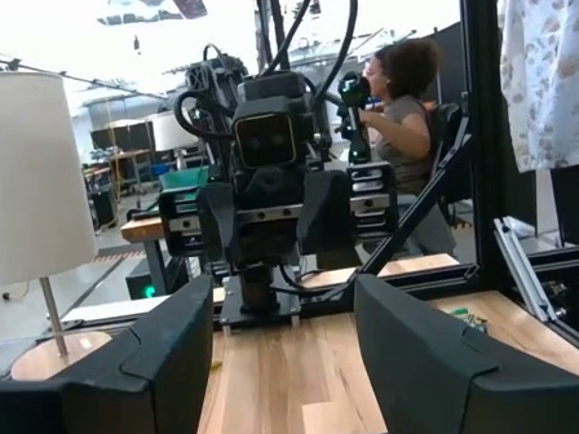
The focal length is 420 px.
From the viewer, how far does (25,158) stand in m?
0.467

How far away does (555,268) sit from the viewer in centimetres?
67.1

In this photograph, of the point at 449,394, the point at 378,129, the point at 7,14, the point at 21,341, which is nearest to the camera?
the point at 449,394

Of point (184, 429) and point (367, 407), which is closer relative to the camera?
point (184, 429)

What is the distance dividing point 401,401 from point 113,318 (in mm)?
734

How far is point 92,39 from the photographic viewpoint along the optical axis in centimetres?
448.5

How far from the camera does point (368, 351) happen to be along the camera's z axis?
9.7 centimetres

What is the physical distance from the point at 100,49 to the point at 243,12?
1.691 m

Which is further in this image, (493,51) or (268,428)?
(493,51)

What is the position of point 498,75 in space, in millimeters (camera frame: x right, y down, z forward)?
(280, -191, 595)

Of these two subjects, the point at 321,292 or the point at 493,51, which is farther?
the point at 321,292

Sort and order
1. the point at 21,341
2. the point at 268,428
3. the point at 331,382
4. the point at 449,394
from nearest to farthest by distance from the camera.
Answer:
the point at 449,394 → the point at 268,428 → the point at 331,382 → the point at 21,341

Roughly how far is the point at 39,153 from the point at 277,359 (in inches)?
15.67

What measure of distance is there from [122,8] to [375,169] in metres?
5.117

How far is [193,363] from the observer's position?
78 millimetres

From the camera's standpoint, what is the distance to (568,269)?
66.7 cm

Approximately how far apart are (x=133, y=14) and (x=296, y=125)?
16.627ft

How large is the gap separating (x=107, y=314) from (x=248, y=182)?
1.778ft

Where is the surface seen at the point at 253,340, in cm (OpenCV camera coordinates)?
(-5.4, 18.2, 61.2)

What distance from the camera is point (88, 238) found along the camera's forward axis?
0.542m

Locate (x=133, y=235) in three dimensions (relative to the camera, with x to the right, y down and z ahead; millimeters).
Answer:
(-627, 76, 1628)

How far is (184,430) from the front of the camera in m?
0.074

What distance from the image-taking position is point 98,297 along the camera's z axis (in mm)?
3075
